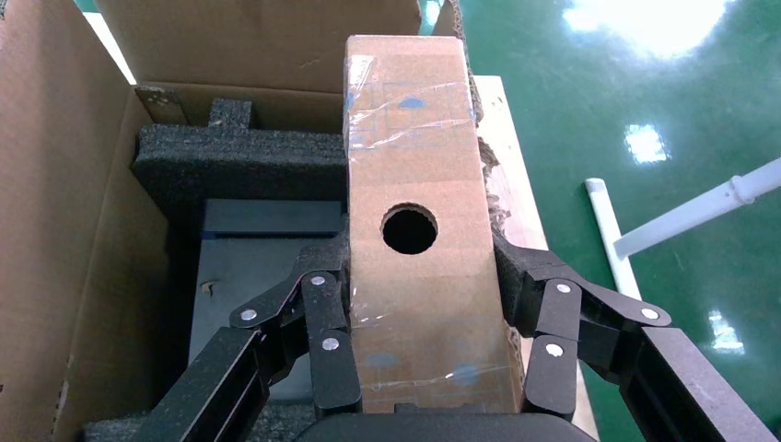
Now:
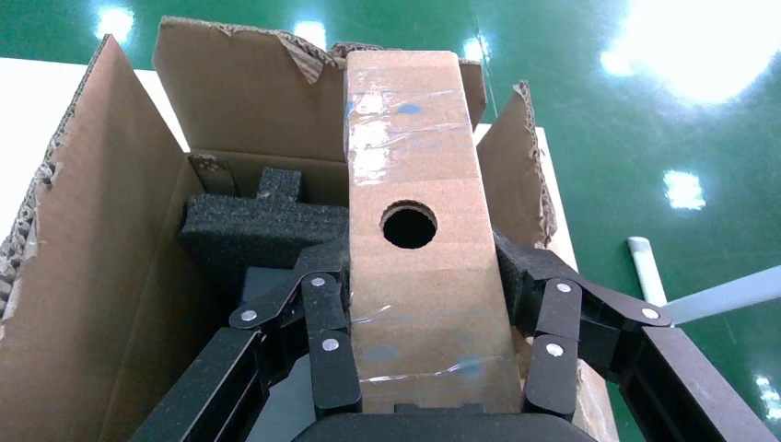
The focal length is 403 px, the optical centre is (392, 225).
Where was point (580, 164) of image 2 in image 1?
[539, 112]
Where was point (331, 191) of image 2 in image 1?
[281, 116]
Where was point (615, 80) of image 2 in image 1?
[571, 29]
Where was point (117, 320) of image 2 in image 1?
[77, 236]
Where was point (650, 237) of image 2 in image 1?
[606, 178]
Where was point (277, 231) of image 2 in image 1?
[231, 156]
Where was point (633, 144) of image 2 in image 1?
[588, 90]
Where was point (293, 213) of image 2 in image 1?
[246, 138]
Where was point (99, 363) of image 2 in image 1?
[62, 273]
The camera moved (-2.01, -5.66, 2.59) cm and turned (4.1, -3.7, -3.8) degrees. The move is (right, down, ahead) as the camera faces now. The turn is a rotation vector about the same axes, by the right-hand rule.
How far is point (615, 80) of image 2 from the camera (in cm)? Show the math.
Same point in image 1: (571, 29)
Lens distortion: small
With the camera's turn undone = (571, 29) rotated by (-4.1, 3.7, 3.8) degrees = (609, 71)
Disparity in y = 71 - 80 = -9 px, too small to triangulate
Depth ~ 172.0 cm
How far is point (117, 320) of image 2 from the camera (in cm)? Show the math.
Same point in image 1: (77, 236)
Lens distortion: small
With the camera's turn undone = (77, 236) rotated by (-4.1, 3.7, 3.8) degrees = (115, 245)
Disparity in y = 245 - 320 = -75 px
Pixels from centre = 245 - 225 = 20 px
Depth = (focal length * move down - pixels from centre * move ahead) / disparity = (403 * (-5.66) - 20 * 2.59) / (-75) = (-2280.98 - 51.8) / (-75) = -2332.78 / (-75) = 31.1 cm
